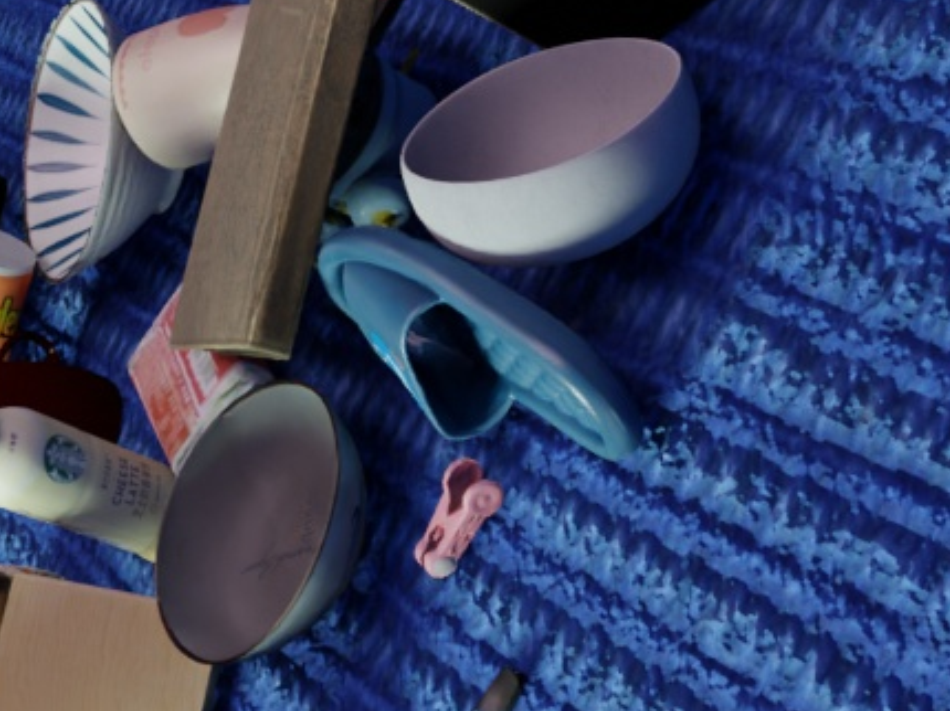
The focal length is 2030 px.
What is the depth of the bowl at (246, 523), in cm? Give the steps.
Edges: (260, 387), (258, 655)
Real size: about 13.7 cm
Size in pixels = sqrt((260 - 258)^2 + (655 - 387)^2) = 268 px
Distance from the camera = focal length * real size / size in pixels = 2030 * 13.7 / 268 = 103.8 cm
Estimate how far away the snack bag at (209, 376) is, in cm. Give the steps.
Edges: (267, 366), (169, 465)
Real size: about 8.0 cm
Size in pixels = sqrt((267 - 169)^2 + (465 - 366)^2) = 139 px
Distance from the camera = focal length * real size / size in pixels = 2030 * 8.0 / 139 = 116.8 cm
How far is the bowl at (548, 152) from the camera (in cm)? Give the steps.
Edges: (401, 152), (698, 152)
Real size: about 13.5 cm
Size in pixels = 698 - 401 = 297 px
Distance from the camera = focal length * real size / size in pixels = 2030 * 13.5 / 297 = 92.3 cm
